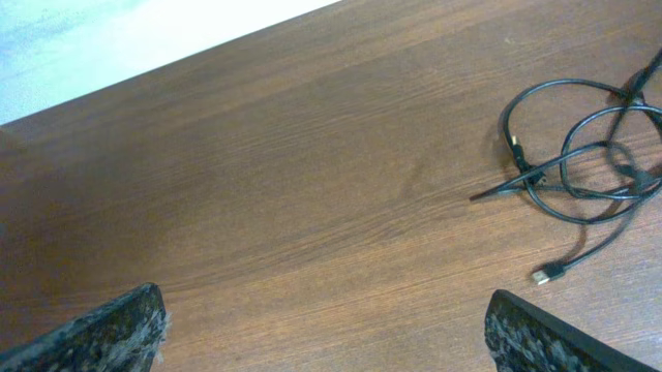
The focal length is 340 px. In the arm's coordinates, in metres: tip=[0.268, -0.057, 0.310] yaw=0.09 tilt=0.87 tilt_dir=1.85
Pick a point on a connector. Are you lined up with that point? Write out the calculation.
Connector: pixel (552, 270)
Going straight down, the gripper lands at: (389, 320)
Offset right in the picture ≈ 0.181 m
Offset up in the picture ≈ 0.052 m
Picture right, in the arm's axes = (cos(yaw), sin(yaw)) = (cos(0.09), sin(0.09)) = (0.996, 0.090)
Picture up, in the arm's axes = (-sin(yaw), cos(yaw)) = (-0.090, 0.996)
Move = offset right * picture right + offset up * picture up = 0.181 * (0.996, 0.090) + 0.052 * (-0.090, 0.996) = (0.176, 0.068) m
Target = tip + move = (0.268, -0.057) + (0.176, 0.068) = (0.444, 0.011) m
Distance to move = sqrt(0.176^2 + 0.068^2) = 0.189 m
Lined up (within 0.02 m)? 0.189 >= 0.02, so no
